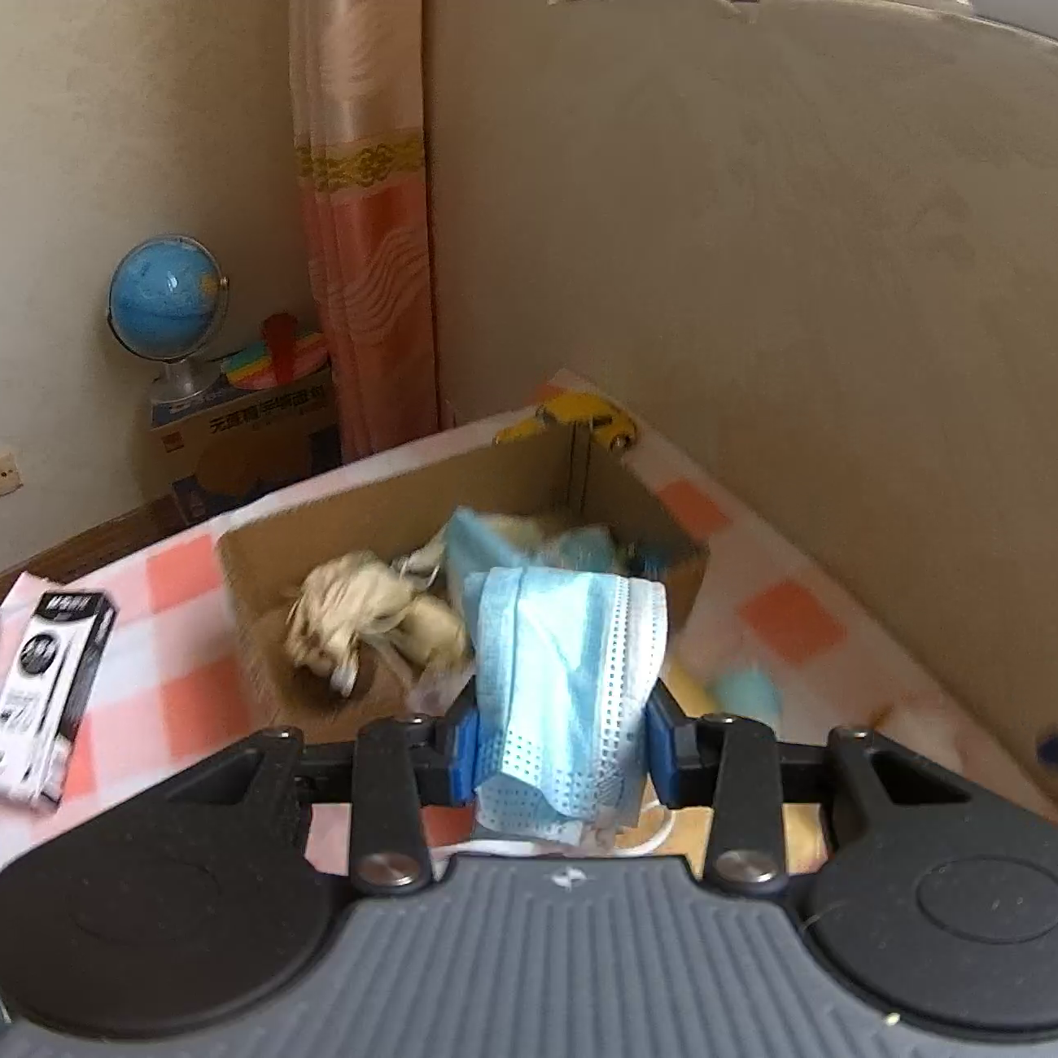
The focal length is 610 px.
(1) Depth to the blue face mask at (x=567, y=648), please. Give it in metres.
Solution: About 0.132 metres from the camera.
(2) For a 0.02 metres opening, is the blue face mask at (x=567, y=648) narrow enough? True or false?
Solution: false
(3) the depth at the blue globe in metres?
Solution: The camera is 0.719 metres from the blue globe.
